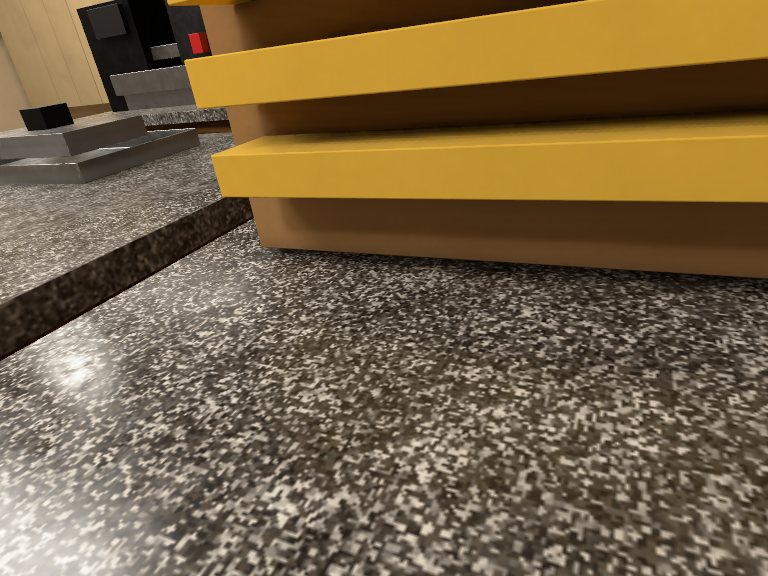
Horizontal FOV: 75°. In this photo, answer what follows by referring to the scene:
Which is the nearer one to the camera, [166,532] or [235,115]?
[166,532]

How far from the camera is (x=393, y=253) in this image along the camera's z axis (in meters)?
0.65

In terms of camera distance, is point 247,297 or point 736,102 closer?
point 736,102

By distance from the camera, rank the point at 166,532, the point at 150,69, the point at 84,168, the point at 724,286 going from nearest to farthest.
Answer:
the point at 166,532
the point at 724,286
the point at 84,168
the point at 150,69

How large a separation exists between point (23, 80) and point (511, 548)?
6412 millimetres

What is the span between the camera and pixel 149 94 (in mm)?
2573

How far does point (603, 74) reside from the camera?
0.46 m

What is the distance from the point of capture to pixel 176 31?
2331 millimetres

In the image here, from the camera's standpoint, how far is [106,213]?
3.555ft

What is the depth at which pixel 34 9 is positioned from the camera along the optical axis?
14.839 ft

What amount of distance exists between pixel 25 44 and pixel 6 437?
5.88 metres

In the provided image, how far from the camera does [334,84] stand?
0.47m

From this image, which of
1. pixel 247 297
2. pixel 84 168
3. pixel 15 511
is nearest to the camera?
pixel 15 511

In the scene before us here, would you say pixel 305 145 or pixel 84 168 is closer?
pixel 305 145

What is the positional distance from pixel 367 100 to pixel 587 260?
0.30 m

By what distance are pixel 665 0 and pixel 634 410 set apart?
11.30 inches

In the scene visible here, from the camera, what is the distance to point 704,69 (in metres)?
0.43

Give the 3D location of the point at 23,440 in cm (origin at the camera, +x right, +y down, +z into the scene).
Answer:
(-30.7, 13.0, 42.5)

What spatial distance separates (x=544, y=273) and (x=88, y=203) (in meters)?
1.10

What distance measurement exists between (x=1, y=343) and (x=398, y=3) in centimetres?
69.9

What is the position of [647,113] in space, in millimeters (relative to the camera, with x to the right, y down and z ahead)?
(243, -161, 460)

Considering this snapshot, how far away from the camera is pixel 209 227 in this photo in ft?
3.43

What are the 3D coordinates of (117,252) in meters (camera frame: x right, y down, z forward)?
(-0.460, -0.061, 0.860)
